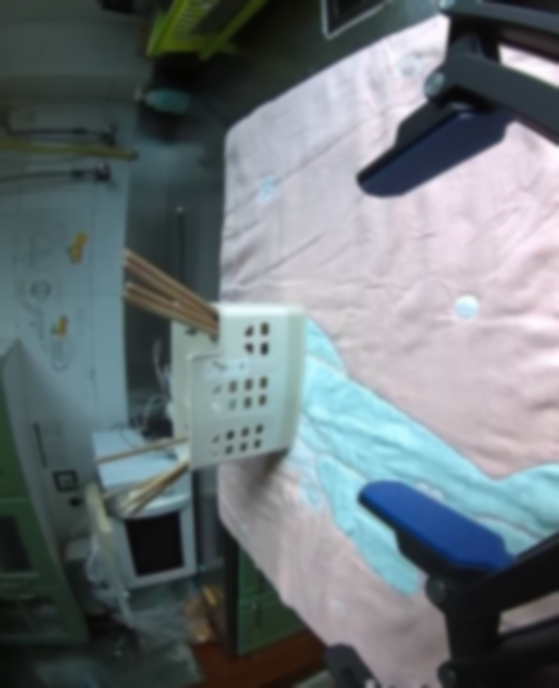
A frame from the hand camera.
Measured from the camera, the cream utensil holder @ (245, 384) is 39.5 cm away.
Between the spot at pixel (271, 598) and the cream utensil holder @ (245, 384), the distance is 92.1 cm.
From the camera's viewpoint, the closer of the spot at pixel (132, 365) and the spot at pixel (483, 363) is the spot at pixel (483, 363).
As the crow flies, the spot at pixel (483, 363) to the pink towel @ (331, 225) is 21.9 cm.
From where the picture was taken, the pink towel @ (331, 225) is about 37.0 cm away.
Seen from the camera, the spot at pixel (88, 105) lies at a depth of 81.5 cm.
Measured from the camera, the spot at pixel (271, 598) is 91.3 cm away.
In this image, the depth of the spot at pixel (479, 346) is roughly 23.8 cm.
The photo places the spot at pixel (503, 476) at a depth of 21.7 cm.
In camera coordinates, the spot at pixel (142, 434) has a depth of 90.8 cm.
